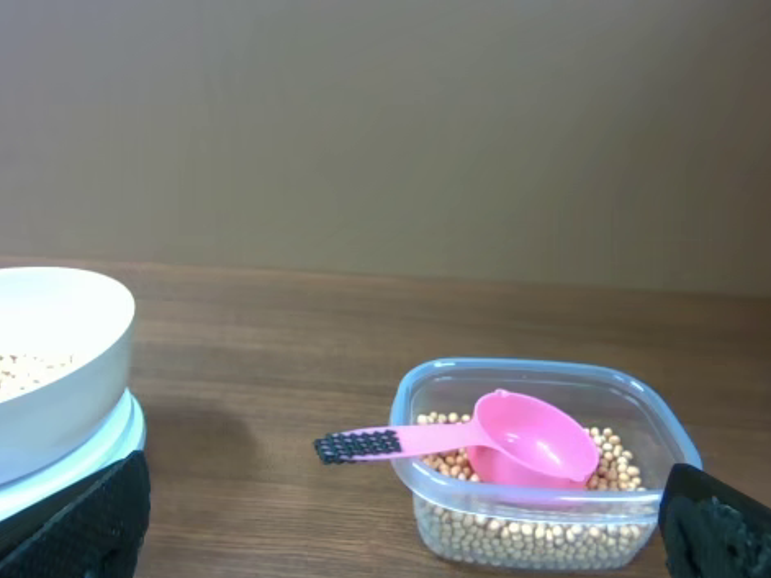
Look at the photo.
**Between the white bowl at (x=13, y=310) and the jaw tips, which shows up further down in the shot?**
the jaw tips

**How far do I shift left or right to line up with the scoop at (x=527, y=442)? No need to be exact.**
right 7cm

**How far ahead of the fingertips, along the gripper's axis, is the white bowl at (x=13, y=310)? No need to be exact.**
about 25cm

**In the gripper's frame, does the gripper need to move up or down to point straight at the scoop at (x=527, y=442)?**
down

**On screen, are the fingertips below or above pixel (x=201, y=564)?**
above

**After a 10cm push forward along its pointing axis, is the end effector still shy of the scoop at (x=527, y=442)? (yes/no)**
yes

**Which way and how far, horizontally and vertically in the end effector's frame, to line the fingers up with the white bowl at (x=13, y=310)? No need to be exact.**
left 27cm, down 9cm

